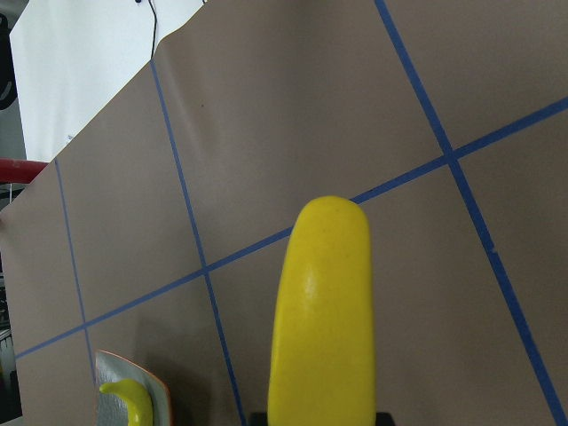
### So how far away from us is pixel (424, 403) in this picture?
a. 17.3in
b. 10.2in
a

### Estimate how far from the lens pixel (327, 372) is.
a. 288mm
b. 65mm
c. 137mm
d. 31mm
c

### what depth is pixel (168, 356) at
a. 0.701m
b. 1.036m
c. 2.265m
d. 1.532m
a

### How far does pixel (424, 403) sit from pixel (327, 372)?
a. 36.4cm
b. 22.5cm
a

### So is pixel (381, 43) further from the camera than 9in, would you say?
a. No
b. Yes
b

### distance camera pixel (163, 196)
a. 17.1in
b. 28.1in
b

